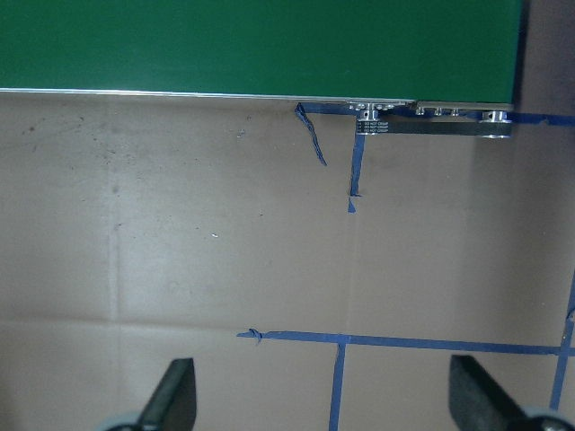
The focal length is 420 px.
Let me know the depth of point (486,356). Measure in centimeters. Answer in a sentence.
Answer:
The camera is separated from point (486,356) by 44.9 cm.
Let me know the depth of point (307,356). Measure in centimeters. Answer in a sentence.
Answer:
The camera is separated from point (307,356) by 45.5 cm.
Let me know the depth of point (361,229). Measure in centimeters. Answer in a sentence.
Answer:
The camera is separated from point (361,229) by 43.0 cm.
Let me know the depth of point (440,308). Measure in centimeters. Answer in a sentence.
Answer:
The camera is separated from point (440,308) by 44.2 cm.
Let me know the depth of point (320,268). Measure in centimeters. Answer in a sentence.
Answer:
The camera is separated from point (320,268) by 43.8 cm.
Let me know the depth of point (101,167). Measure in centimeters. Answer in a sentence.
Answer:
The camera is separated from point (101,167) by 42.6 cm.
